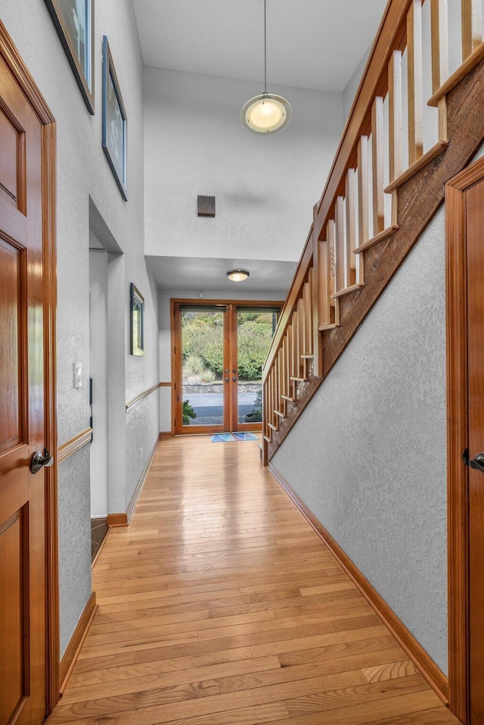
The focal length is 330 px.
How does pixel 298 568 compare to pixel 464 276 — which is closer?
pixel 464 276

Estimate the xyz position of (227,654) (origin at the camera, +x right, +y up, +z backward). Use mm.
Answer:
(-58, -1156, -1304)

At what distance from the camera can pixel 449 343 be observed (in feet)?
3.55

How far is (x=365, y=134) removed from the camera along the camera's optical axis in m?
1.60

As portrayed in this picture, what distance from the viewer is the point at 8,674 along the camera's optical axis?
0.88m

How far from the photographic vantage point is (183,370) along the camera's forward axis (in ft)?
17.4

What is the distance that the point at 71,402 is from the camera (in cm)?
138

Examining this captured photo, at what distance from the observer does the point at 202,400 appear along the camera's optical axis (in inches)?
210

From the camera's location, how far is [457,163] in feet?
3.48

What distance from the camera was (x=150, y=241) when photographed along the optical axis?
137 inches

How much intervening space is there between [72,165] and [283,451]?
2644 mm

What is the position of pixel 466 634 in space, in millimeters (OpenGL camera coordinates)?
(703, -854, -1033)

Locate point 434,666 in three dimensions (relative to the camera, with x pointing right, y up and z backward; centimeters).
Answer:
(68, -108, -117)

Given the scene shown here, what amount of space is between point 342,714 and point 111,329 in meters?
2.29

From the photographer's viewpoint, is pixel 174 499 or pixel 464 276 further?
pixel 174 499

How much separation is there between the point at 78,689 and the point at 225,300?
4.66 m

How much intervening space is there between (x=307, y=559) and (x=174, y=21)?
4679 millimetres

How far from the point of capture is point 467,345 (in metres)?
1.03

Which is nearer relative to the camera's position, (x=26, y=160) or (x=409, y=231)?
(x=26, y=160)

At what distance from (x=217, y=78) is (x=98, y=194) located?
300 centimetres

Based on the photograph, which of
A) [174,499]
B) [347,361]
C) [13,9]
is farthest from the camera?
[174,499]

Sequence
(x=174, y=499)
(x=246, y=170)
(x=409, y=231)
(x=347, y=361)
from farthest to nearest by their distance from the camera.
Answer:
(x=246, y=170)
(x=174, y=499)
(x=347, y=361)
(x=409, y=231)

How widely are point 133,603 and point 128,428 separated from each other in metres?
1.23
